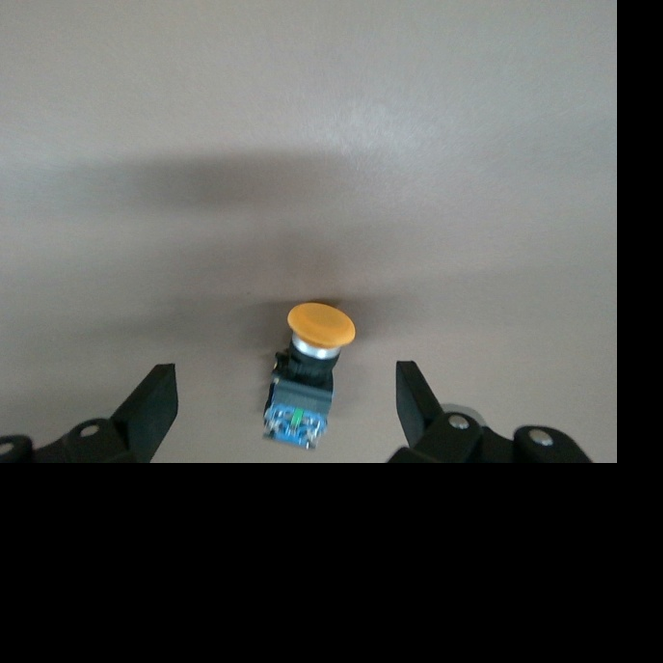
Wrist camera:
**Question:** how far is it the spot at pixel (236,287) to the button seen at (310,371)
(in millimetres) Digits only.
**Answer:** 66

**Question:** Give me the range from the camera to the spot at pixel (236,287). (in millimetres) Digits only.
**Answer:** 228

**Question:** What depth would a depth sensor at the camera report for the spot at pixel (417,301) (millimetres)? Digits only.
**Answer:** 230

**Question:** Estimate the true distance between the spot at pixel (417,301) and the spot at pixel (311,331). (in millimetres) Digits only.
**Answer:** 72

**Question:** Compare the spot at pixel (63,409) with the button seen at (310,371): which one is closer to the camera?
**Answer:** button seen at (310,371)

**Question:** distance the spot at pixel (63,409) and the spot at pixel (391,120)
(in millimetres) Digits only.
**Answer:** 280

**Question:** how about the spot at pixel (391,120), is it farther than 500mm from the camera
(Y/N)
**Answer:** N

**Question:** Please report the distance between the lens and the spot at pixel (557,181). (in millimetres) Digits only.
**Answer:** 214

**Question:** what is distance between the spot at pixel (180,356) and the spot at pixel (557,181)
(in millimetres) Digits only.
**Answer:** 252

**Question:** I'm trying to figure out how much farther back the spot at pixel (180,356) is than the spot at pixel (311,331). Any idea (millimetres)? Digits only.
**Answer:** 35

